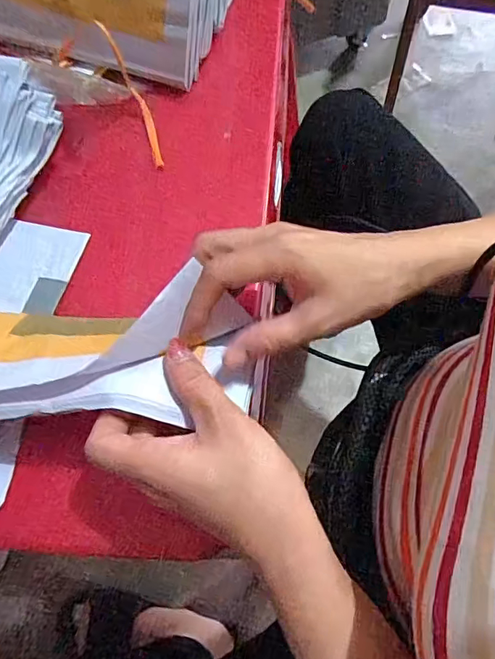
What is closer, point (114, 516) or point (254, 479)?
point (254, 479)

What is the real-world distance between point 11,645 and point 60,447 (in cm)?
59.6

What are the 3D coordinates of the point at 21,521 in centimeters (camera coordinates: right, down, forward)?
(-13.9, 11.8, 30.8)

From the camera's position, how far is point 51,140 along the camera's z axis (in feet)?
1.275

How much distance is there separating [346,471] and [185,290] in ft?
0.614

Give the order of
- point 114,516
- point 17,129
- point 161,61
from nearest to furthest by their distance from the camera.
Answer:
point 114,516 < point 17,129 < point 161,61

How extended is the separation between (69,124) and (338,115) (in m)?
0.257

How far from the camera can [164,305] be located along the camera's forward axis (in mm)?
274

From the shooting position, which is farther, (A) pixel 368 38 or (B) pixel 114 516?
(A) pixel 368 38

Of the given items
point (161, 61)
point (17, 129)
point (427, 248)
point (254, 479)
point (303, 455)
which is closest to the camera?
point (254, 479)

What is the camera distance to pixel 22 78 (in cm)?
37.1

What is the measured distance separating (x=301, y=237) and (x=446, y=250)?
0.304 ft

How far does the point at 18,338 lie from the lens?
33.0 cm

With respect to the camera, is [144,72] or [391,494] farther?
[144,72]

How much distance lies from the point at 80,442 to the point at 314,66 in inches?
44.42

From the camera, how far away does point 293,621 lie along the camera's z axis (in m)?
0.222

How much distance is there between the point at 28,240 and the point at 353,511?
329 mm

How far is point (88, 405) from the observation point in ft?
0.896

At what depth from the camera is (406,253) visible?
27.6 centimetres

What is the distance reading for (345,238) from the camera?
0.274 meters

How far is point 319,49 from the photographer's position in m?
1.098

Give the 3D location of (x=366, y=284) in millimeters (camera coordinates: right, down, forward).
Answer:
(69, -27, 267)

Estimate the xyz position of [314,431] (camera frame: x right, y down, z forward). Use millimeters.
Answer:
(114, 170, 803)
